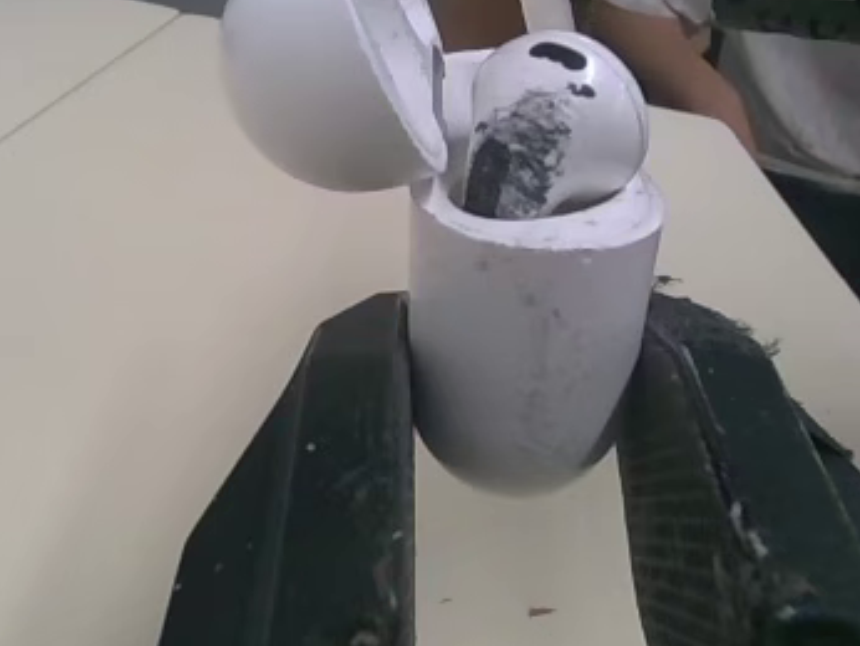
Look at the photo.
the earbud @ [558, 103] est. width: 1.5 centimetres
